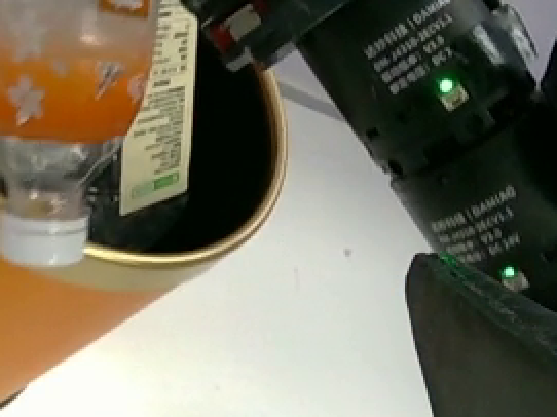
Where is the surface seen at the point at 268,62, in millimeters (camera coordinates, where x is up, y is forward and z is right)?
(44, 244, -4)

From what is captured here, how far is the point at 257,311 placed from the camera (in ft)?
2.397

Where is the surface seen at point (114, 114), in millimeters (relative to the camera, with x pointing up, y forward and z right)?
(31, 262, -55)

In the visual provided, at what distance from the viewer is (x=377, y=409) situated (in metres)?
0.778

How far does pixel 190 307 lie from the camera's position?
0.678 meters

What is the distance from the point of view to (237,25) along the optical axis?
0.231m

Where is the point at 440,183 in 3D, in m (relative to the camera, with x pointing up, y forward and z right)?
(0.008, 0.248, 0.048)

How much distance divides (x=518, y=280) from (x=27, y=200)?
0.164 meters

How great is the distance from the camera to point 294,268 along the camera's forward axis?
793mm

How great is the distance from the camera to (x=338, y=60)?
0.803 feet

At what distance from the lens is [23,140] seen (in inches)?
10.22

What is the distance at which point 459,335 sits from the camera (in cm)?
12.8

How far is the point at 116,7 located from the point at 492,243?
13.6cm

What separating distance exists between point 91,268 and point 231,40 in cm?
12.3

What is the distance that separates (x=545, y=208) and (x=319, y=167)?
0.657 metres

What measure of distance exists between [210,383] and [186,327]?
49 mm

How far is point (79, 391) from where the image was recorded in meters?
0.571

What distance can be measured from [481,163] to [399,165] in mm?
25
